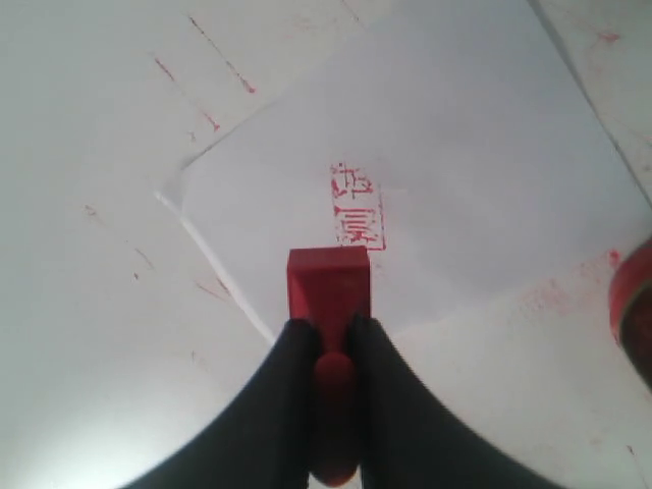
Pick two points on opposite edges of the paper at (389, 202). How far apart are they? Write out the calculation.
Physical span ≈ 15.6 cm
Edge pixels: (235, 296), (579, 89)
Apparent span = √((579 - 235)² + (296 - 89)²) = 401 px
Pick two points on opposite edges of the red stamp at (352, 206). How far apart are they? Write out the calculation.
Physical span ≈ 1.9 cm
Edge pixels: (333, 209), (381, 204)
Apparent span = √((381 - 333)² + (209 - 204)²) = 48 px
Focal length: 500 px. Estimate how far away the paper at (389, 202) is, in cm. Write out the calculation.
Distance from the camera = focal length × physical span / apparent span = 500 × 15.6 / 401 = 19.5 cm
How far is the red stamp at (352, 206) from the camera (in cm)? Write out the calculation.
Distance from the camera = focal length × physical span / apparent span = 500 × 1.9 / 48 = 19.8 cm
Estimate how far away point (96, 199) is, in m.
0.231
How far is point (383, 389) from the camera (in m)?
0.084
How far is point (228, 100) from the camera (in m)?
0.195
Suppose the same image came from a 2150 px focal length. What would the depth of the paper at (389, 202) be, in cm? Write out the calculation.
Distance from the camera = focal length × physical span / apparent span = 2150 × 15.6 / 401 = 83.6 cm
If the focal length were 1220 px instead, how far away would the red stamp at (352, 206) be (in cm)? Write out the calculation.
Distance from the camera = focal length × physical span / apparent span = 1220 × 1.9 / 48 = 48.3 cm
